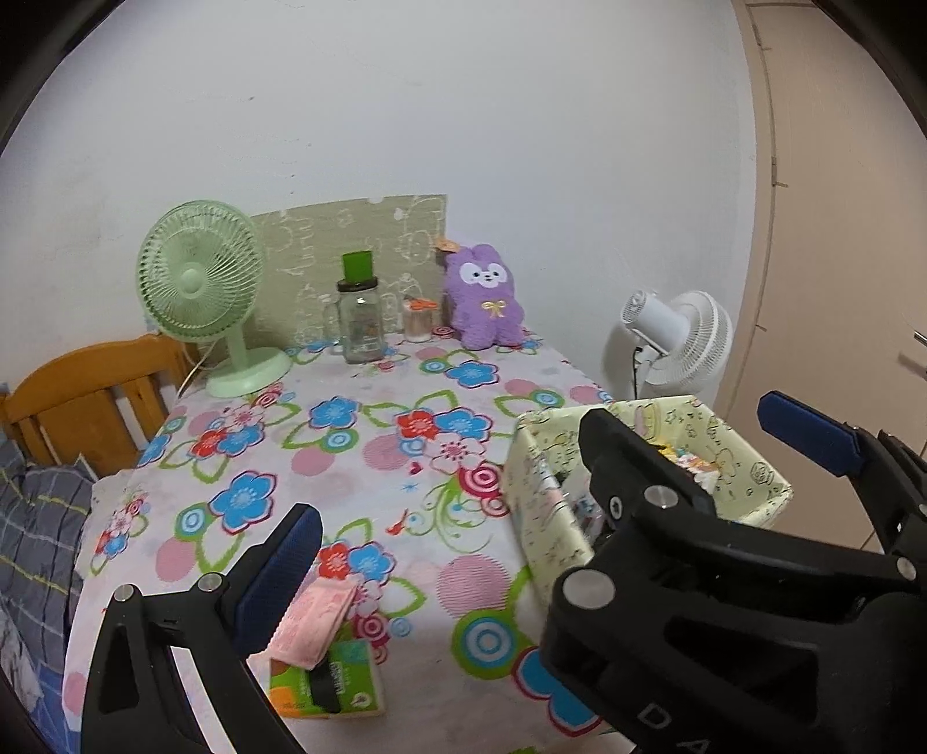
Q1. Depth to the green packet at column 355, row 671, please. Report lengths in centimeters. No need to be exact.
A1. 17 cm

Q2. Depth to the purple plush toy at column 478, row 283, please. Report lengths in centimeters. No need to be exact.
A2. 63 cm

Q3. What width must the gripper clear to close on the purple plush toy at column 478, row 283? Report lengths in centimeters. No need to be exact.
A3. 12 cm

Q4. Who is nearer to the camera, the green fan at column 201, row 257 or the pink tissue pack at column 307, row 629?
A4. the pink tissue pack

